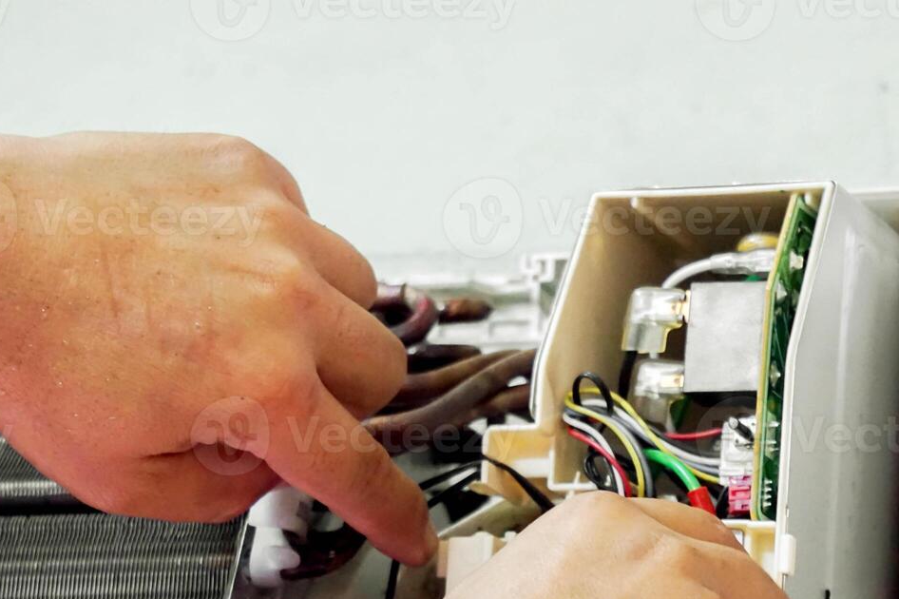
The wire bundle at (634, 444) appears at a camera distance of 0.515 m.
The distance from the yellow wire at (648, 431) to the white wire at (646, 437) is 0.002 m.
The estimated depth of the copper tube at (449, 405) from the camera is 0.555 m.
